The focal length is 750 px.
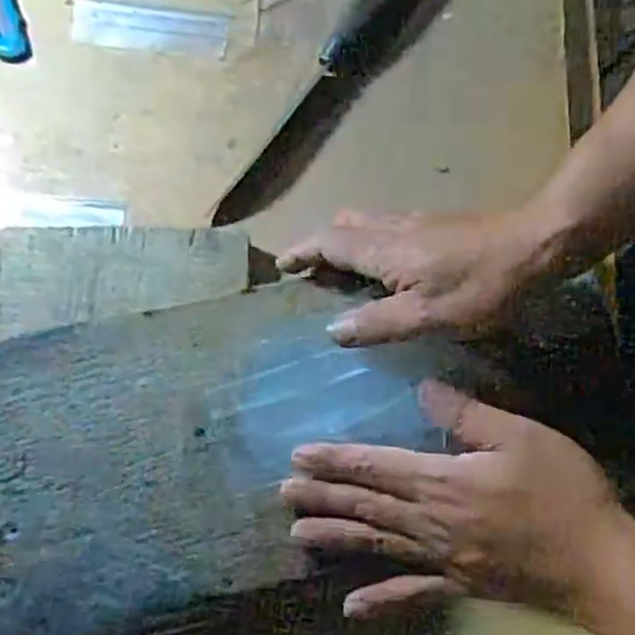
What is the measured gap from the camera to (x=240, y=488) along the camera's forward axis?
418 mm

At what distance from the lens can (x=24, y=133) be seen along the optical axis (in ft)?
1.753

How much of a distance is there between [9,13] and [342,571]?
1.474 feet

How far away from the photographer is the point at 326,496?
40.6 cm

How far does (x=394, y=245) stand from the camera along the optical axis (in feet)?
1.315

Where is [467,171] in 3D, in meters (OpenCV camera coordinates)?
(0.103, -0.099, 0.512)

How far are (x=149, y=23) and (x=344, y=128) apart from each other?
0.164 metres

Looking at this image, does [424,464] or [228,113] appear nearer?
[424,464]

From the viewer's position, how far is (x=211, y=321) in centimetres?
44.5

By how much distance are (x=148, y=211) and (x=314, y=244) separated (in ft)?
0.479

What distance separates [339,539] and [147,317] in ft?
0.552

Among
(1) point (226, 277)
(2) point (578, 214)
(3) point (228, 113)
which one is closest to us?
(2) point (578, 214)

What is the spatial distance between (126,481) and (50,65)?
30.7 centimetres

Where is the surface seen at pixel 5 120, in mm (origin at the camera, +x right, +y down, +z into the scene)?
(-217, -137, 537)

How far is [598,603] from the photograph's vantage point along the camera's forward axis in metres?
0.336

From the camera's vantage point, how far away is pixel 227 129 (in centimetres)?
52.6

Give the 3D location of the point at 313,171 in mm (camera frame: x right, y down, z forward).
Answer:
(-2, -98, 508)

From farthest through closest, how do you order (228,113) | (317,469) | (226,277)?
(228,113) > (226,277) > (317,469)

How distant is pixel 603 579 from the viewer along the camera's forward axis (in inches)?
13.06

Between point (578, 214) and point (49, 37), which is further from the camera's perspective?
point (49, 37)

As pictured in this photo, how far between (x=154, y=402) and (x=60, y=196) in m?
0.178

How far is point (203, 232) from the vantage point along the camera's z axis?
489 mm

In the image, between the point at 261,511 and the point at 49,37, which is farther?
the point at 49,37
